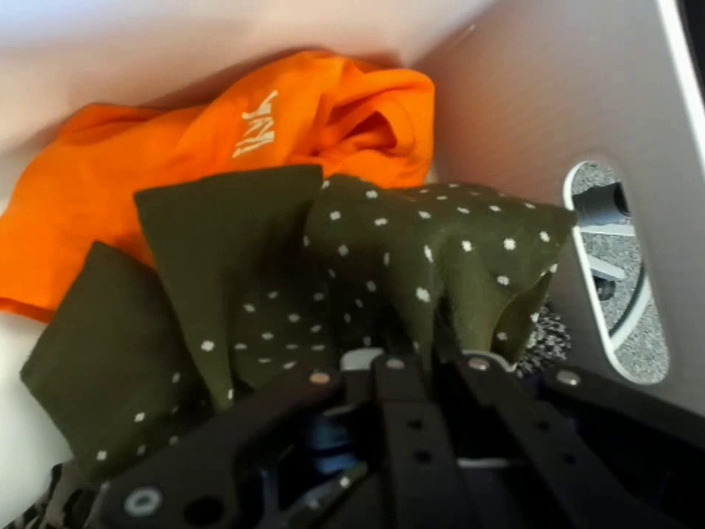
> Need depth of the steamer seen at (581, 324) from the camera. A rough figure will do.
no steamer in view
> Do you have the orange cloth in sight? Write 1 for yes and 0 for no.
1
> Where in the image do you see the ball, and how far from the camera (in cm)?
not in the image
